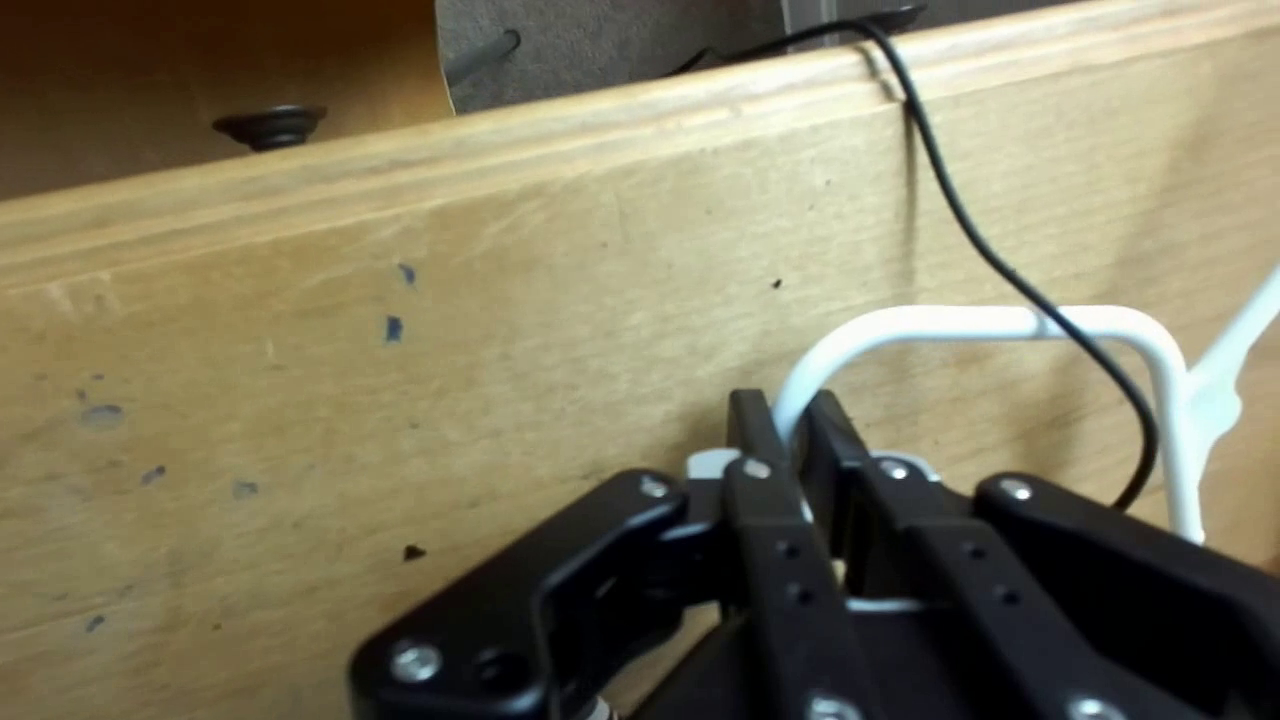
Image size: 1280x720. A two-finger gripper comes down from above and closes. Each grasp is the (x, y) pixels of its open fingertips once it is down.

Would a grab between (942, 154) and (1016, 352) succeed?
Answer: Yes

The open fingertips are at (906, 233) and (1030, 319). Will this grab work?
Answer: Yes

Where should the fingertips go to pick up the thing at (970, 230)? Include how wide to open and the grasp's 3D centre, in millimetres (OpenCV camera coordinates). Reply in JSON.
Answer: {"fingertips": [[959, 171], [1009, 335]], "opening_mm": 47, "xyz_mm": [85, -26, 185]}

